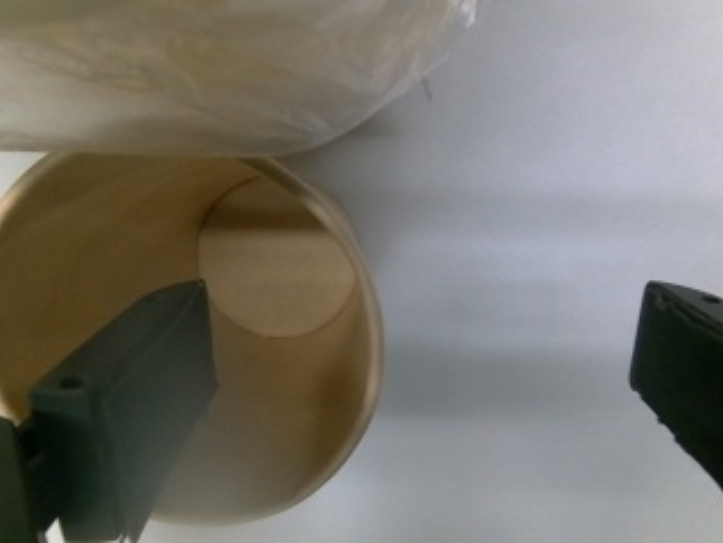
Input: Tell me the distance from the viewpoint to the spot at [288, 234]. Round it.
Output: 16 centimeters
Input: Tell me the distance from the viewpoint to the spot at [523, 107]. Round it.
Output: 15 centimeters
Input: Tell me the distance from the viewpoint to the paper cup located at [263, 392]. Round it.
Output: 14 centimeters
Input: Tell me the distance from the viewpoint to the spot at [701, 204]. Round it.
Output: 15 centimeters
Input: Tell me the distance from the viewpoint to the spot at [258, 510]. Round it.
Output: 9 centimeters
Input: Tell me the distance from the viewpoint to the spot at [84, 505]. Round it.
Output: 6 centimeters
